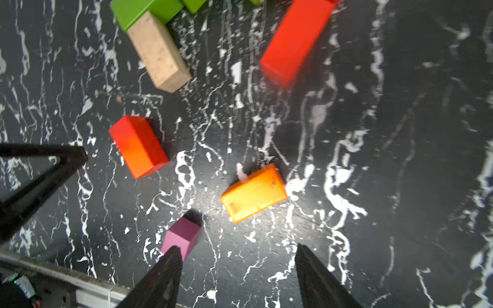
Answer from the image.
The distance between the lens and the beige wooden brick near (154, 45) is 16.7 centimeters.
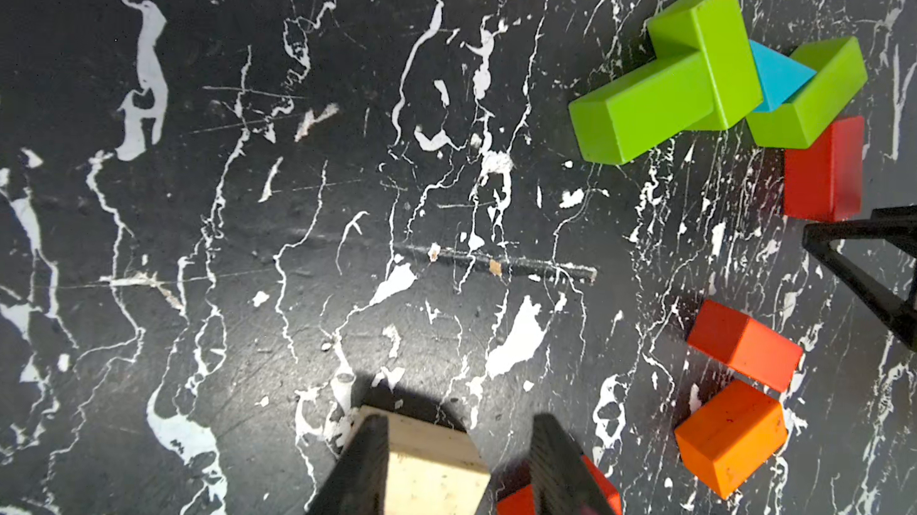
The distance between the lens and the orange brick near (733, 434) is 25.2 centimeters.
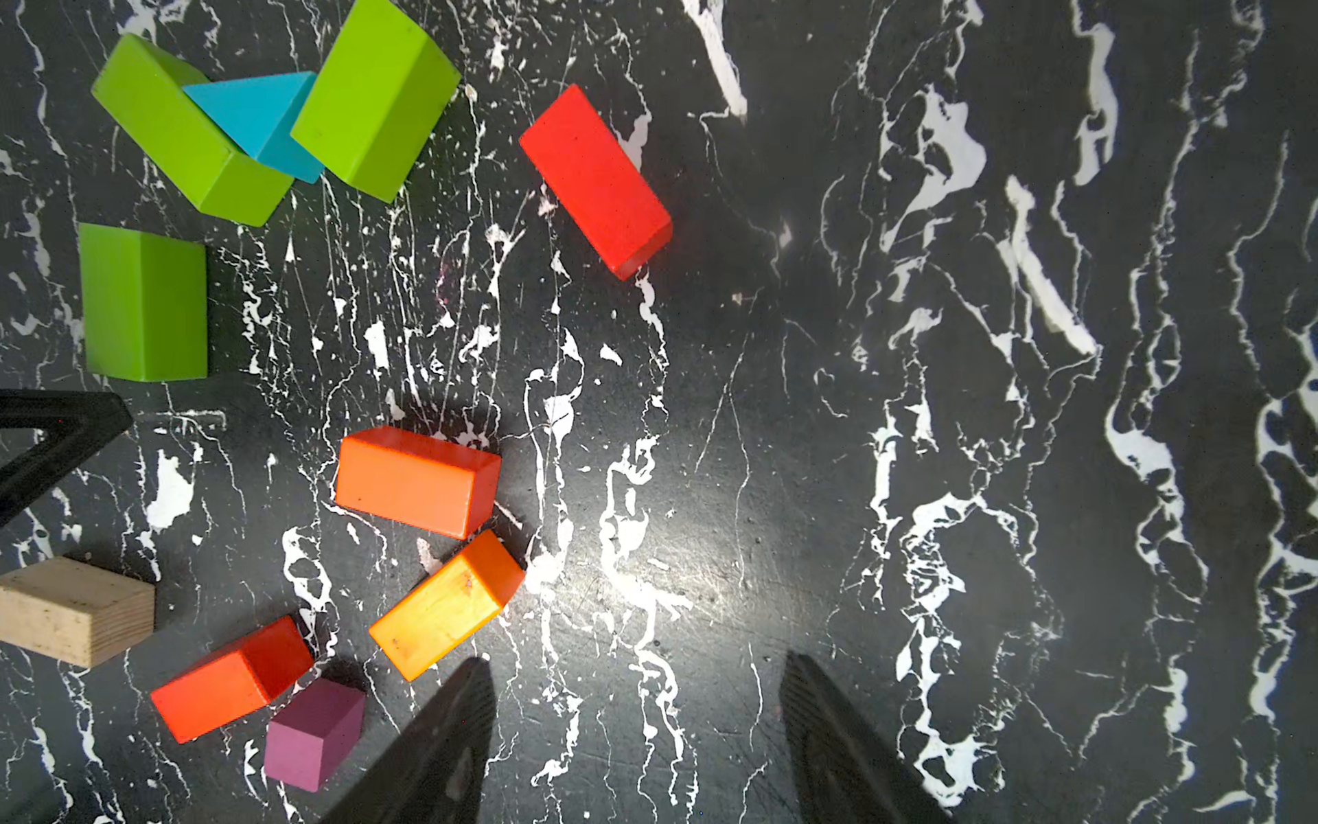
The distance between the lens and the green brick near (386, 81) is 17.3 centimeters.
